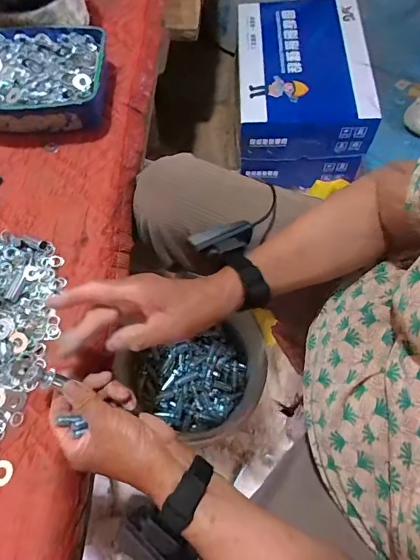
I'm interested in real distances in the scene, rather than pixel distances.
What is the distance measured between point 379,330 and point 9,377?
0.38 meters

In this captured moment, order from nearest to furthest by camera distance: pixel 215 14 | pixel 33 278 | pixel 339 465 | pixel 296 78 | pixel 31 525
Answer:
pixel 31 525 → pixel 339 465 → pixel 33 278 → pixel 296 78 → pixel 215 14

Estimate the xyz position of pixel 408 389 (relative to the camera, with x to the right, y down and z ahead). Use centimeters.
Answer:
(16.8, 9.2, 35.3)

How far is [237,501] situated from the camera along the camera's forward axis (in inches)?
14.49

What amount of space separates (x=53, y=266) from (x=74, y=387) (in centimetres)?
15.2

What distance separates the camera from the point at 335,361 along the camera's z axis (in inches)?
17.09

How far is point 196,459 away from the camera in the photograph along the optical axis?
386mm

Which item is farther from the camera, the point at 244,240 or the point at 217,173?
the point at 217,173

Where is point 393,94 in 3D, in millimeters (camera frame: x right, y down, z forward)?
(561, -569, 1197)

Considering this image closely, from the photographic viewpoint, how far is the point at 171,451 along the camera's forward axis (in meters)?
0.38

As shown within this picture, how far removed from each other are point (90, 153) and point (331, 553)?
1.657ft

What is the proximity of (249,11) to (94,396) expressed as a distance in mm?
955

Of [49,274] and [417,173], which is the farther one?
[49,274]

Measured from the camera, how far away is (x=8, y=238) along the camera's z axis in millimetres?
472

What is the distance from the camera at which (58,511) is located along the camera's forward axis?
0.39m

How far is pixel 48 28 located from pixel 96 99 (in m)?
0.14

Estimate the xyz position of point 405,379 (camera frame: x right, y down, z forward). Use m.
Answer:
(0.168, 0.085, 0.359)

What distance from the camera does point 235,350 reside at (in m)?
0.82

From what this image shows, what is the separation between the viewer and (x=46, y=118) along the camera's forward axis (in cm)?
50.2

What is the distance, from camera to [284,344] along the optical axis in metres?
0.69

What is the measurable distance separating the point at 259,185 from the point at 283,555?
37.5cm

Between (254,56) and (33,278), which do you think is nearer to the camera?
(33,278)

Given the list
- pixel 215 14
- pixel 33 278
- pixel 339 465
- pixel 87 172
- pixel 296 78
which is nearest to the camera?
pixel 339 465
